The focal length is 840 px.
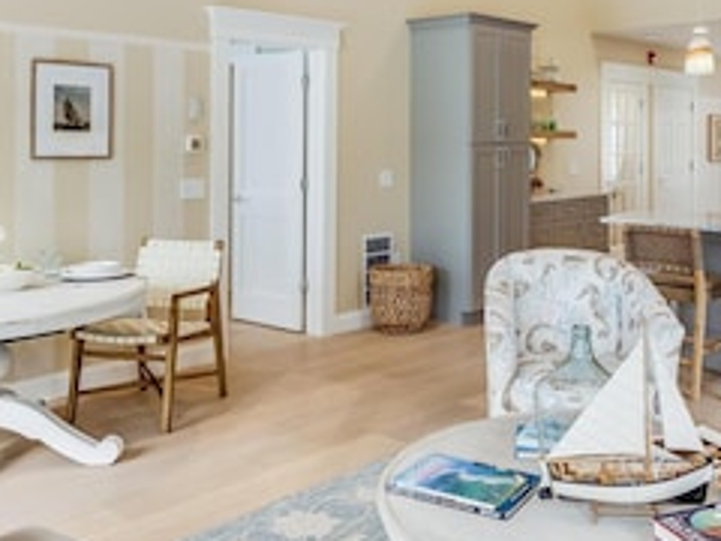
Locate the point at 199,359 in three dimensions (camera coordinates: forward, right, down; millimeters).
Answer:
(5320, -928, 487)

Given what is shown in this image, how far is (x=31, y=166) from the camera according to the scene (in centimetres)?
448

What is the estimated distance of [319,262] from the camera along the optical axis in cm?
588

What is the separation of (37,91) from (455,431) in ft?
9.94

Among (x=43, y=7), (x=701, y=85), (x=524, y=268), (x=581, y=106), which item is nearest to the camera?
(x=524, y=268)

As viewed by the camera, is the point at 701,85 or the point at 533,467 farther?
the point at 701,85

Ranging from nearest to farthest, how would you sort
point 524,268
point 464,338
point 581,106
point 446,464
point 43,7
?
point 446,464, point 524,268, point 43,7, point 464,338, point 581,106

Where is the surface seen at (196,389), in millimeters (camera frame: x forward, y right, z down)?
(4861, -858, 604)

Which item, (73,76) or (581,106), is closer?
(73,76)

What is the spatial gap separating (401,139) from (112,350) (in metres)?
2.81

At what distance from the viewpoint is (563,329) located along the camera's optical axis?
351cm

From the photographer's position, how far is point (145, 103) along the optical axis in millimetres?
4852

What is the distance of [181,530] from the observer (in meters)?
3.21

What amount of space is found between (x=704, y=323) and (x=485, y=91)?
2.41m

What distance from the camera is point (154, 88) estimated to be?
4873 mm

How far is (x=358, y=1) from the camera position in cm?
585

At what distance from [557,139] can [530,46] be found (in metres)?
1.23

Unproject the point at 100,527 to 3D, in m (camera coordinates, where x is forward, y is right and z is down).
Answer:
(3.28, -0.89, 0.87)

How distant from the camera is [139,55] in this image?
4.78m

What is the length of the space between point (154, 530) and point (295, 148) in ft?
10.5

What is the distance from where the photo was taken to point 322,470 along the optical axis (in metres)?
3.68

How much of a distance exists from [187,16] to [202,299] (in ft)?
5.54

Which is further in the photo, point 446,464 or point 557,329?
point 557,329
